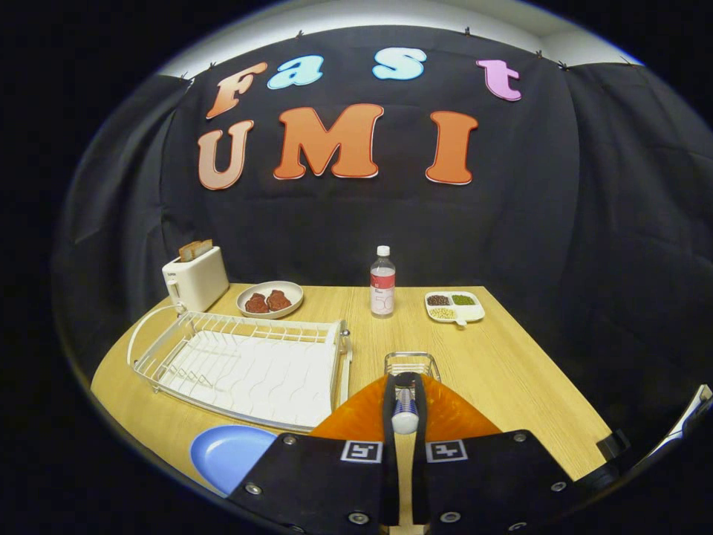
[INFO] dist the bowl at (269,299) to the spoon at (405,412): 620 millimeters
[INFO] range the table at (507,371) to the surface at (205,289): 774 millimeters
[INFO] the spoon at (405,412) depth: 86 millimeters
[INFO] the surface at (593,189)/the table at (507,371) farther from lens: the surface at (593,189)
